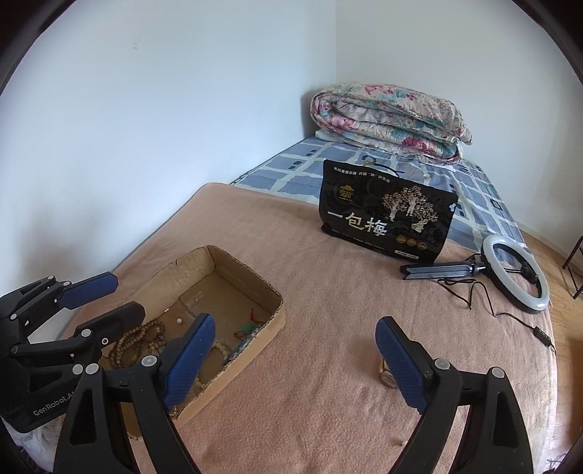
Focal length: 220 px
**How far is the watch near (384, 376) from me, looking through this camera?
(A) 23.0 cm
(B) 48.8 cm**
A

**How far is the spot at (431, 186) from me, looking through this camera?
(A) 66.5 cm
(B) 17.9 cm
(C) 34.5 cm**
A

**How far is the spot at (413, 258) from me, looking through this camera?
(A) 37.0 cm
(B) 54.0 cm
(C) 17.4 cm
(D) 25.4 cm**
A

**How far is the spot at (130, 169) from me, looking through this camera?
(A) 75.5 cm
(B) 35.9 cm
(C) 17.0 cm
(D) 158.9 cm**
B

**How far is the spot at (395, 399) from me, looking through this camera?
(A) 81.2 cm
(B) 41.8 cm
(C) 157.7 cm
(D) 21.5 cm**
D

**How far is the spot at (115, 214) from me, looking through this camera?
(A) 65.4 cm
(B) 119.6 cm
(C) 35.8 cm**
C

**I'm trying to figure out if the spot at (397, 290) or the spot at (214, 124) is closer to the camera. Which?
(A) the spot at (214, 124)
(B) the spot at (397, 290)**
B

